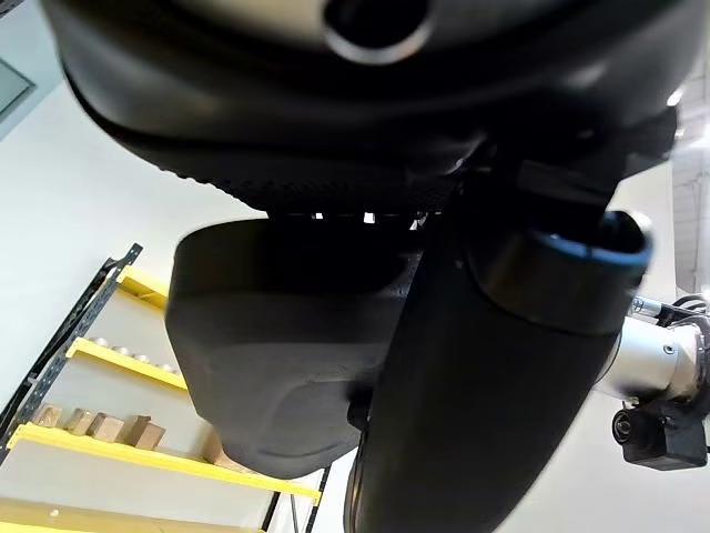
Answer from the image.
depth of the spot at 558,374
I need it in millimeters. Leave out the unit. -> 68
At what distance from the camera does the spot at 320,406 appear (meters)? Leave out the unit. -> 0.145
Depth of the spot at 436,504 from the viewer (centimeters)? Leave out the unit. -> 8.9
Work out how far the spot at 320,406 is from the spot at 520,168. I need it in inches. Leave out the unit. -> 4.8
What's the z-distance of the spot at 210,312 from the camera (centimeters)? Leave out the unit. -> 11.3
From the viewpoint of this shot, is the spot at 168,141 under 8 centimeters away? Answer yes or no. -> yes
